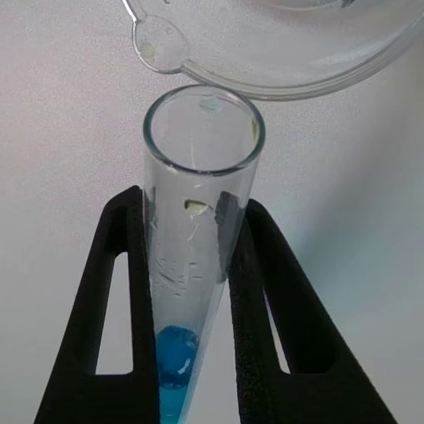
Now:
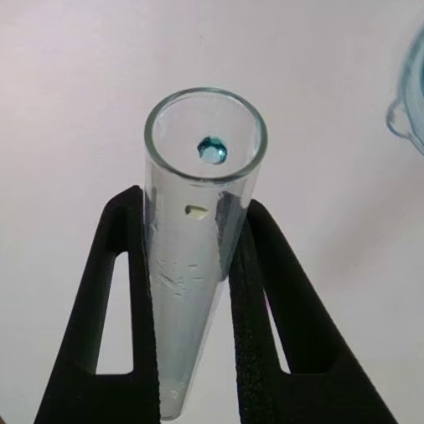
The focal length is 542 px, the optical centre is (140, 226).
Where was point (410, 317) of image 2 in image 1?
[380, 291]
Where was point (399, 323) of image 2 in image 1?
[370, 302]
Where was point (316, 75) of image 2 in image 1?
[92, 14]
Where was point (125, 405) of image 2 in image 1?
on the gripper
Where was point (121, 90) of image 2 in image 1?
out of view
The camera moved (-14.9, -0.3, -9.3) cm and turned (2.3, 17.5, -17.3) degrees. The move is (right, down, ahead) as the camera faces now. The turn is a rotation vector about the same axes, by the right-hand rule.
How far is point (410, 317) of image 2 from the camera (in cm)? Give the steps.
In image 1: (380, 291)
Lens distortion: small
With the camera's turn undone = (380, 291) rotated by (-2.3, -17.5, 17.3) degrees = (173, 347)
Disparity in x = 173 − 410 = -237 px
Pixels from centre = 173 − 140 = 33 px
Depth = (focal length × move right − pixels from centre × move ahead) / disparity = (542 × (-14.9) − 33 × (-9.3)) / (-237) = (-8075.8 − (-306.9)) / (-237) = -7768.9 / (-237) = 32.8 cm
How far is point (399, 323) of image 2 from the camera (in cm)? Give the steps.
In image 1: (370, 302)
Lens distortion: small
With the camera's turn undone = (370, 302) rotated by (-2.3, -17.5, 17.3) degrees = (162, 355)
Disparity in x = 162 − 399 = -237 px
Pixels from centre = 162 − 140 = 22 px
Depth = (focal length × move right − pixels from centre × move ahead) / disparity = (542 × (-14.9) − 22 × (-9.3)) / (-237) = (-8075.8 − (-204.6)) / (-237) = -7871.2 / (-237) = 33.2 cm
